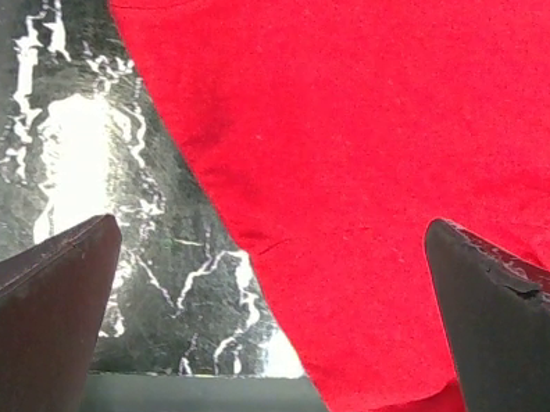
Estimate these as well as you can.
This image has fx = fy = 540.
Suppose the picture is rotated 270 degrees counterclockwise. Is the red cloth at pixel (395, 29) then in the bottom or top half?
Bottom.
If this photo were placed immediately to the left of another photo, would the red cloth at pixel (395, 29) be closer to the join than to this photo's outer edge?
Yes.
